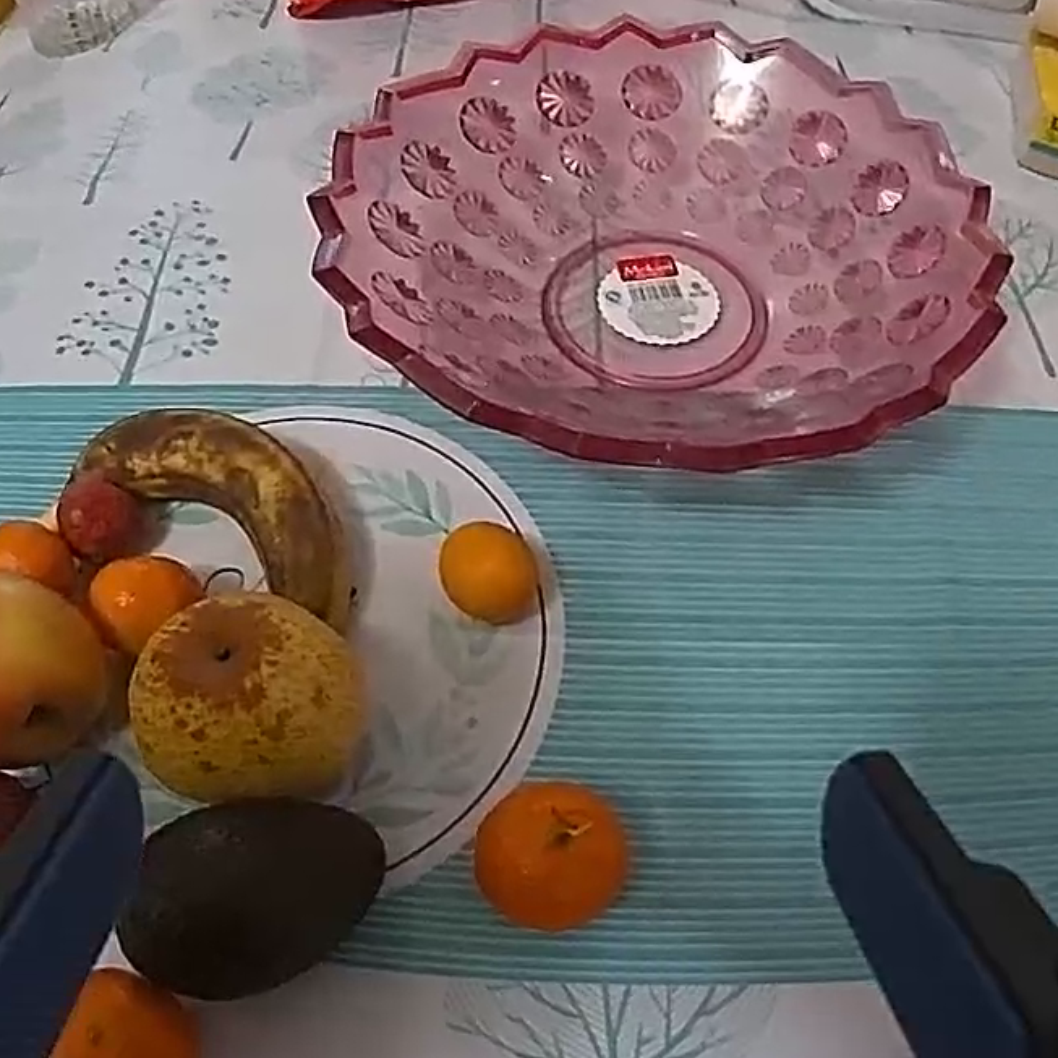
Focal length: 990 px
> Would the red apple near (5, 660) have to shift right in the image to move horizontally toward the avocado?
Yes
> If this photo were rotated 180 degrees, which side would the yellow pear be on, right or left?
Right
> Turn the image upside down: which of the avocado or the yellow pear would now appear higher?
The avocado
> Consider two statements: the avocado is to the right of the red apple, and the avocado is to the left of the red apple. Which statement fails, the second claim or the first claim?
The second claim
